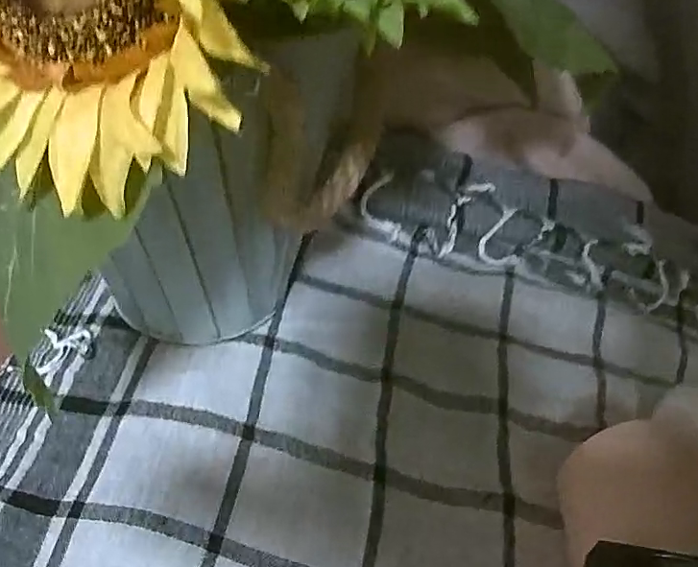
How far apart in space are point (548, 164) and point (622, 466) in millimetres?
236

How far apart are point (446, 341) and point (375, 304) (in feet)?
0.14

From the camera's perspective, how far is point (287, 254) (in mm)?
278

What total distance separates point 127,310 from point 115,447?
73mm

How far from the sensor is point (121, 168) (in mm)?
118

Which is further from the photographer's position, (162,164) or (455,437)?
(455,437)

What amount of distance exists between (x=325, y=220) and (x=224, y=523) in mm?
132

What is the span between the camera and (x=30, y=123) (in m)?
0.12

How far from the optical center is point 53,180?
0.13 meters

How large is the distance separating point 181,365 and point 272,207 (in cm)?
9.6

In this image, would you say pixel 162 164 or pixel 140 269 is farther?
pixel 140 269

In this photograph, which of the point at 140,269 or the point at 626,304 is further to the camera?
the point at 626,304

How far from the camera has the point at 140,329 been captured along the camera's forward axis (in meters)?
0.29

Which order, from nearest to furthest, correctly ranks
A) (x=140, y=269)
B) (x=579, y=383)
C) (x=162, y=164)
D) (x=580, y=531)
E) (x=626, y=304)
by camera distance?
(x=162, y=164)
(x=580, y=531)
(x=140, y=269)
(x=579, y=383)
(x=626, y=304)

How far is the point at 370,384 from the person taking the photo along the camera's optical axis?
28.0 cm

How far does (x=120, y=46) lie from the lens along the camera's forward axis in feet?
0.36

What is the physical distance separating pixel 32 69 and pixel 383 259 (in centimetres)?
25.4

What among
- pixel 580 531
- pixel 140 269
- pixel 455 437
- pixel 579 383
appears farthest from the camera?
pixel 579 383

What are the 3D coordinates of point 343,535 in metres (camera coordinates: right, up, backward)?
(0.000, -0.099, -0.220)

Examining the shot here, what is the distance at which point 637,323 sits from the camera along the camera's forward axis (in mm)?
343

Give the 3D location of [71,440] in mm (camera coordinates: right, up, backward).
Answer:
(-122, -67, -233)

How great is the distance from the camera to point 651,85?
35.8 cm

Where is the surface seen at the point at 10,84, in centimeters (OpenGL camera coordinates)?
(-7.4, 5.1, -11.7)
